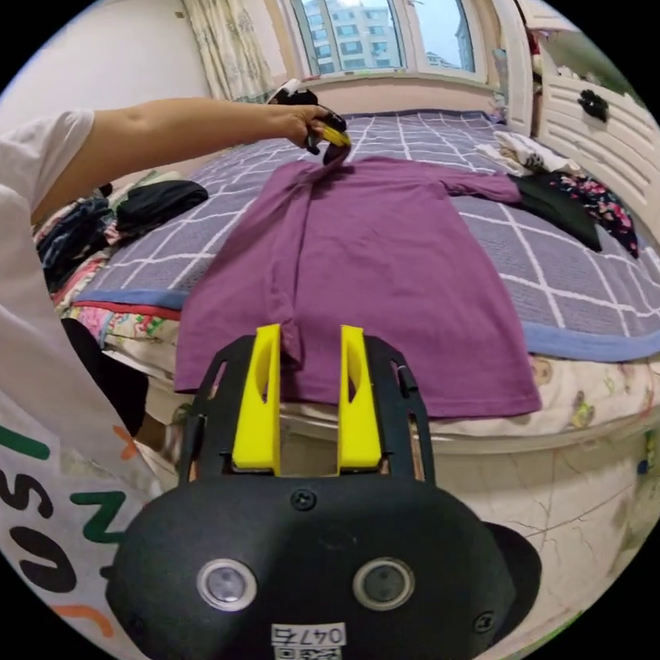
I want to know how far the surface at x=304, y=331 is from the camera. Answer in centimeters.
21.4 centimeters
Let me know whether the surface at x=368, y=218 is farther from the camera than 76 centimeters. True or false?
False
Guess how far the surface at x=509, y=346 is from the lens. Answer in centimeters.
17.8 centimeters
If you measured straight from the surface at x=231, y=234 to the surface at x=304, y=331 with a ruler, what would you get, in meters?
0.267 meters
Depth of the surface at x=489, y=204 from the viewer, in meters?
0.332 meters
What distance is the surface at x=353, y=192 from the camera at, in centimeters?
40.0 centimeters
